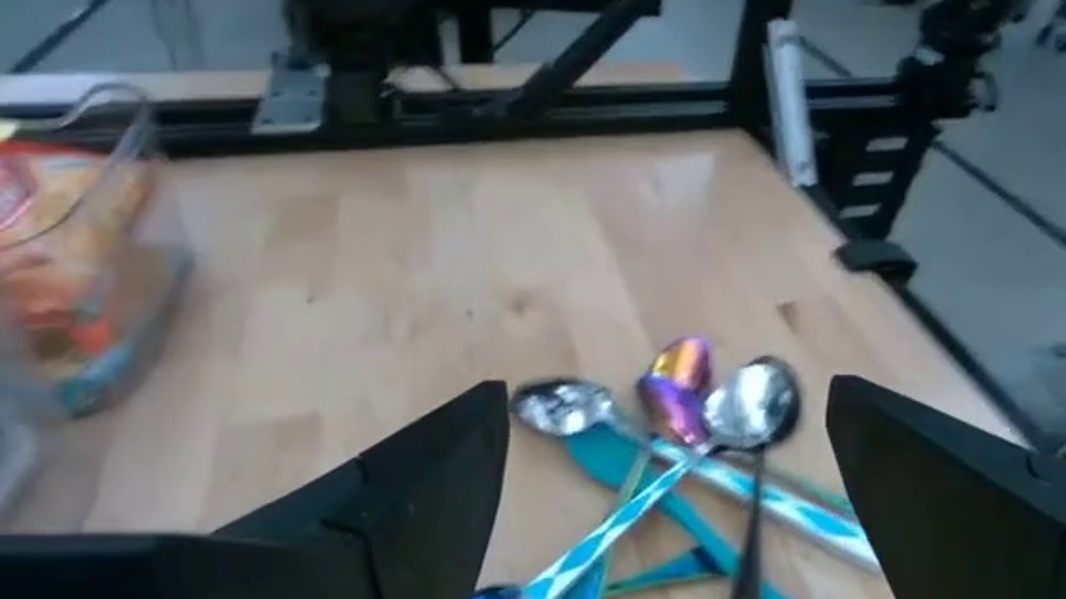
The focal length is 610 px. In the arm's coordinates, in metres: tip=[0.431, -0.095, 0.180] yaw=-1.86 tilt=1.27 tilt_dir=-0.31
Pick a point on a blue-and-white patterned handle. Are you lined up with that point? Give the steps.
Blue-and-white patterned handle: at (558, 577)
Going straight down, the gripper lands: below the picture
Gap right in the picture: about -0.019 m
Gap up in the picture: about 0.049 m
Picture right, in the arm's axes = (cos(yaw), sin(yaw)) = (cos(-1.86), sin(-1.86)) = (-0.285, -0.958)
Picture up, in the arm's axes = (-sin(yaw), cos(yaw)) = (0.958, -0.285)
Move = gap right * picture right + gap up * picture up = -0.019 * (-0.285, -0.958) + 0.049 * (0.958, -0.285) = (0.052, 0.004) m
Target = tip + move = (0.431, -0.095) + (0.052, 0.004) = (0.483, -0.091) m
Length of the move = sqrt(0.052^2 + 0.004^2) = 0.052 m
Lined up (within 0.02 m)? 0.052 >= 0.02, so no
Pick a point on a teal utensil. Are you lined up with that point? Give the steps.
Teal utensil: at (605, 453)
Going straight down, the gripper lands: below the picture
Gap right in the picture: about 0.000 m
Gap up in the picture: about 0.118 m
Picture right, in the arm's axes = (cos(yaw), sin(yaw)) = (cos(-1.86), sin(-1.86)) = (-0.285, -0.958)
Picture up, in the arm's axes = (-sin(yaw), cos(yaw)) = (0.958, -0.285)
Move = gap right * picture right + gap up * picture up = 0.000 * (-0.285, -0.958) + 0.118 * (0.958, -0.285) = (0.113, -0.034) m
Target = tip + move = (0.431, -0.095) + (0.113, -0.034) = (0.544, -0.129) m
Length of the move = sqrt(0.113^2 + (-0.034)^2) = 0.118 m
Lined up (within 0.02 m)? 0.118 >= 0.02, so no
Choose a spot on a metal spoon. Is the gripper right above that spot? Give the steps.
Metal spoon: at (746, 405)
Going straight down, the gripper lands: below the picture
Gap right in the picture: about 0.074 m
Gap up in the picture: about 0.144 m
Picture right, in the arm's axes = (cos(yaw), sin(yaw)) = (cos(-1.86), sin(-1.86)) = (-0.285, -0.958)
Picture up, in the arm's axes = (-sin(yaw), cos(yaw)) = (0.958, -0.285)
Move = gap right * picture right + gap up * picture up = 0.074 * (-0.285, -0.958) + 0.144 * (0.958, -0.285) = (0.117, -0.112) m
Target = tip + move = (0.431, -0.095) + (0.117, -0.112) = (0.548, -0.207) m
Length of the move = sqrt(0.117^2 + (-0.112)^2) = 0.162 m
Lined up (within 0.02 m)? 0.162 >= 0.02, so no
